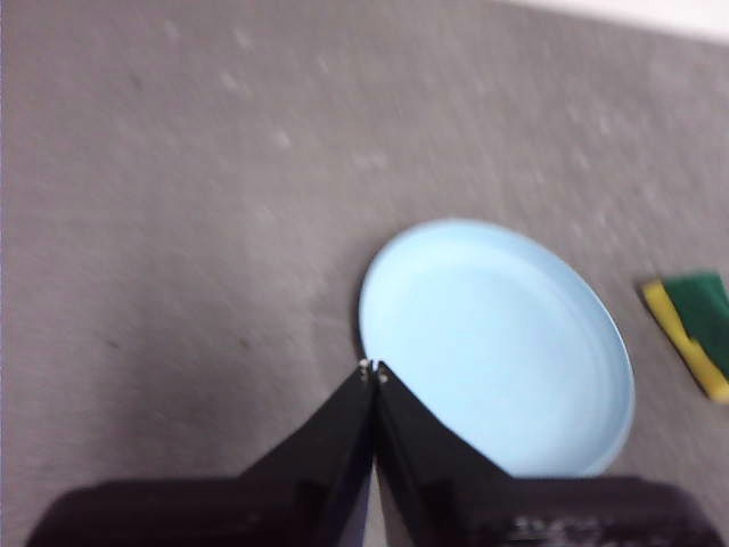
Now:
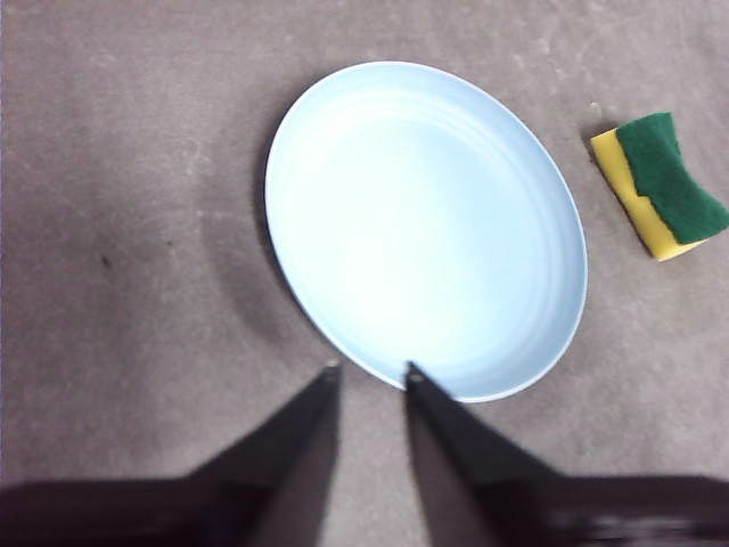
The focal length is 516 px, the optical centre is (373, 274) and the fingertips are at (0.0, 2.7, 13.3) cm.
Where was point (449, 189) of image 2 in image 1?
[510, 320]
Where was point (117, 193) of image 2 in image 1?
[258, 298]
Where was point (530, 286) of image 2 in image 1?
[579, 404]
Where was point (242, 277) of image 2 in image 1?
[336, 367]
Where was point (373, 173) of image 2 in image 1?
[445, 302]
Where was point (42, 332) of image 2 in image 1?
[193, 386]
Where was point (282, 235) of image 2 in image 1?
[369, 340]
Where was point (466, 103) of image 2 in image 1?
[527, 255]
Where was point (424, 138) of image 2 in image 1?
[490, 279]
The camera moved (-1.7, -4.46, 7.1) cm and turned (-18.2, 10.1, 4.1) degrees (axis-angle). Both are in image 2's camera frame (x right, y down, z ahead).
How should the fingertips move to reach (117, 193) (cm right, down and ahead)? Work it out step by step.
In image 1: (258, 298)
Lens distortion: small
Corrected for the turn = (258, 298) rotated by (18.2, -10.1, -4.1) degrees = (147, 139)
Shift in y = 139 − 193 = -54 px
Pixels from centre = 139 − 274 = -135 px
Depth = (focal length × move down − pixels from centre × move ahead) ÷ shift = (516 × (-4.46) − (-135) × 7.1) ÷ (-54) = (-2301.36 − (-958.5)) ÷ (-54) = -1342.86 ÷ (-54) = 24.9 cm
Right of the camera = (x − centre x) × depth ÷ focal length = (117 − 373) × 24.9 ÷ 516 = -12.4 cm
Down from the camera = (y − centre y) × depth ÷ focal length = (193 − 274) × 24.9 ÷ 516 = -3.9 cm
From the fingertips = (right, down, depth) − fingertips = (-12.4, -3.9, 24.9) − (0.0, 2.7, 13.3) = (-12.4, -6.6, 11.6) cm
Between the fingers? no
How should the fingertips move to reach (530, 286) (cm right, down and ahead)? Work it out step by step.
In image 1: (579, 404)
Lens distortion: small
Corrected for the turn = (579, 404) rotated by (18.2, -10.1, -4.1) degrees = (478, 224)
Shift in y = 224 − 286 = -62 px
Pixels from centre = 224 − 274 = -50 px
Depth = (focal length × move down − pixels from centre × move ahead) ÷ shift = (516 × (-4.46) − (-50) × 7.1) ÷ (-62) = (-2301.36 − (-355)) ÷ (-62) = -1946.36 ÷ (-62) = 31.4 cm
Right of the camera = (x − centre x) × depth ÷ focal length = (530 − 373) × 31.4 ÷ 516 = 9.6 cm
Down from the camera = (y − centre y) × depth ÷ focal length = (286 − 274) × 31.4 ÷ 516 = 0.7 cm
From the fingertips = (right, down, depth) − fingertips = (9.6, 0.7, 31.4) − (0.0, 2.7, 13.3) = (9.6, -2.0, 18.1) cm
Between the fingers? no
